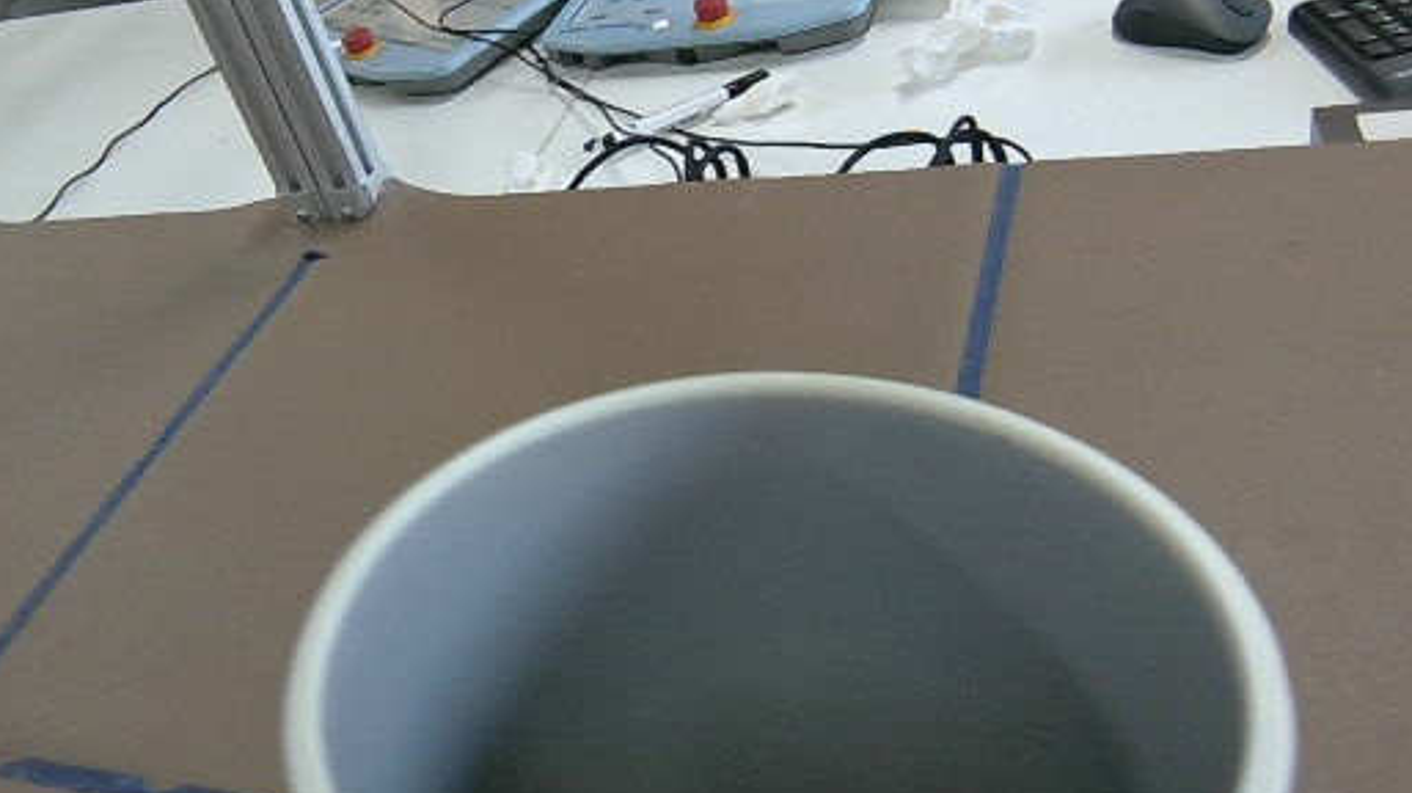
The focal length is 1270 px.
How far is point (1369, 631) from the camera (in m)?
0.393
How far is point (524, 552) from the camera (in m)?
0.165
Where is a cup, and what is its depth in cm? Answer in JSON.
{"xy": [777, 722], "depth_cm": 18.5}
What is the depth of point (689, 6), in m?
1.092
